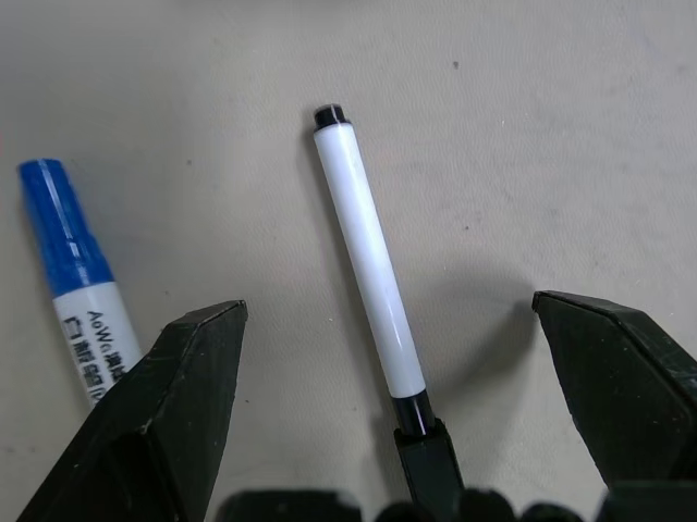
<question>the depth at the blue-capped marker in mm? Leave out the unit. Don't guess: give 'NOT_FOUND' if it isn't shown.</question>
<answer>102</answer>
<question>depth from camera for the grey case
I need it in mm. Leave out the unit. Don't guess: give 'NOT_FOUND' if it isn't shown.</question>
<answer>NOT_FOUND</answer>
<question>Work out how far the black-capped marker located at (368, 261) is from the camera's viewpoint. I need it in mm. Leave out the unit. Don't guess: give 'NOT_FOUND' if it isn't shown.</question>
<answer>103</answer>
